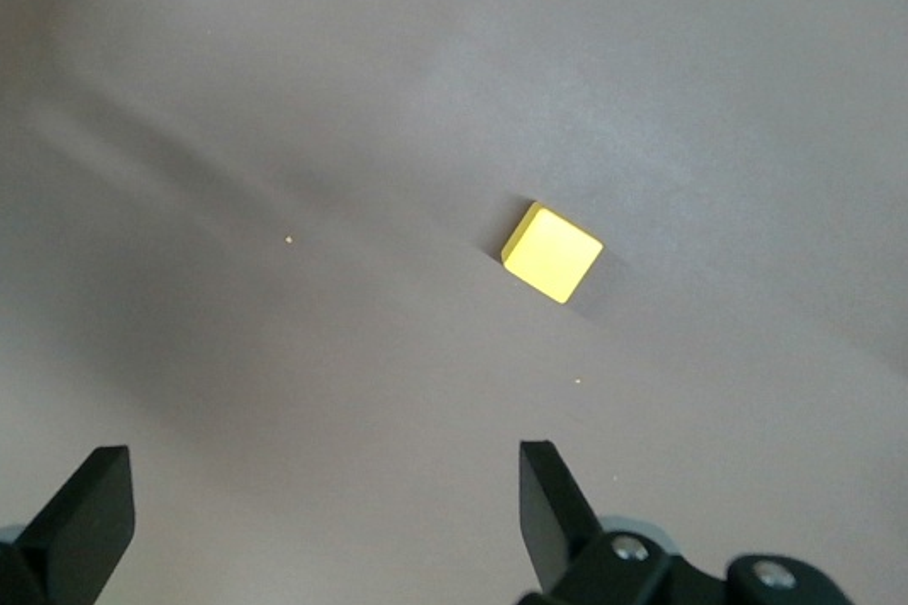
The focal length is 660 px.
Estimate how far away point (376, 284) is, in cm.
50.7
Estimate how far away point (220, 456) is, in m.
0.543
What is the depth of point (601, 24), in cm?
46.1
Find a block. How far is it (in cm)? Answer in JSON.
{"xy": [555, 254], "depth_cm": 44.3}
